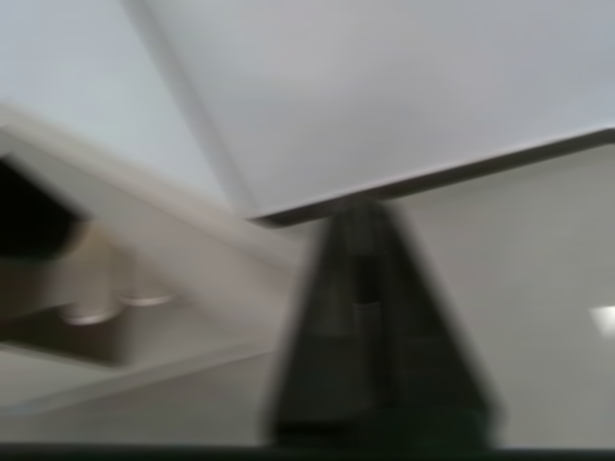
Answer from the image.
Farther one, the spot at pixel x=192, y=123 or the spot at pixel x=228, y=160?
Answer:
the spot at pixel x=228, y=160
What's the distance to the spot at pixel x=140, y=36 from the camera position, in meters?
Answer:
approximately 0.397 m
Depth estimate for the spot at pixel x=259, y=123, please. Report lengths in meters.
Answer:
approximately 0.536 m
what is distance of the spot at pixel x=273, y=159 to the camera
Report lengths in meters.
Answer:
approximately 0.600 m
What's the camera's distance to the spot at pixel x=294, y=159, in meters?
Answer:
approximately 0.611 m
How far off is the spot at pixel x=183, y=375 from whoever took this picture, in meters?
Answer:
approximately 0.803 m
